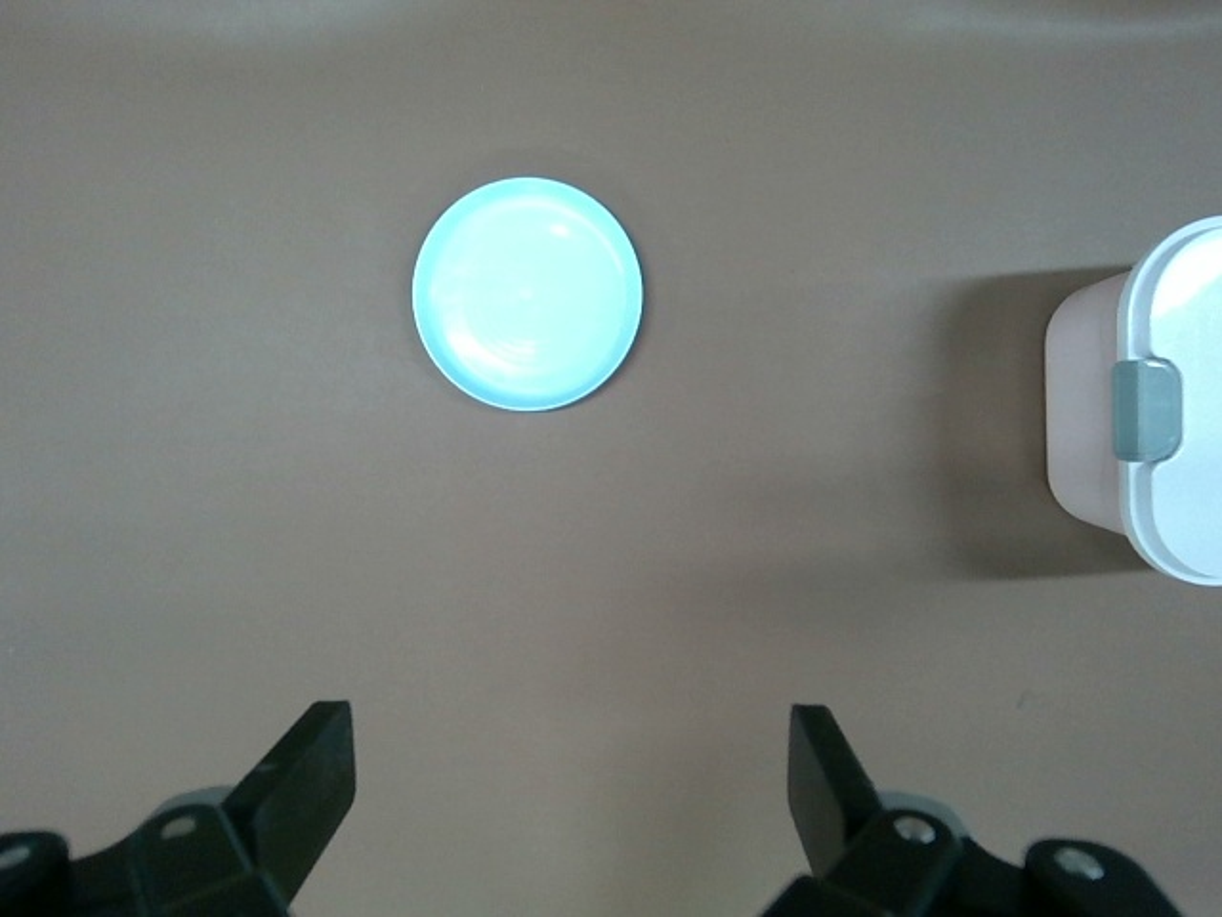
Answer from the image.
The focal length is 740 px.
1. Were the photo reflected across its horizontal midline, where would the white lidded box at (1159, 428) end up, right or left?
right
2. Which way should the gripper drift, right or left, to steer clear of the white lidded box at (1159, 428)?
left
